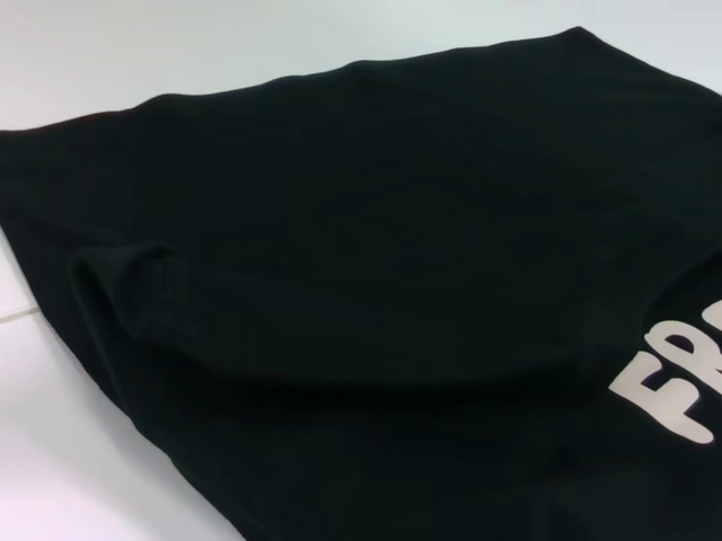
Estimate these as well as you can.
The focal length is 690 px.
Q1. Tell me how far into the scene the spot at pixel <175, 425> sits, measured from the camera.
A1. 245 millimeters

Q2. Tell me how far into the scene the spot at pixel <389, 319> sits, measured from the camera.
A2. 294 millimeters

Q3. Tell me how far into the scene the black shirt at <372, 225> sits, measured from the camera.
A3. 356 millimeters

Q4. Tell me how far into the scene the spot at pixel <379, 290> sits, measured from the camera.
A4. 314 millimeters

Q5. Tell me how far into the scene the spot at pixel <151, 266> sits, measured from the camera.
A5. 302 millimeters

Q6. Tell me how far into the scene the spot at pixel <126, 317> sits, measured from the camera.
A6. 274 millimeters

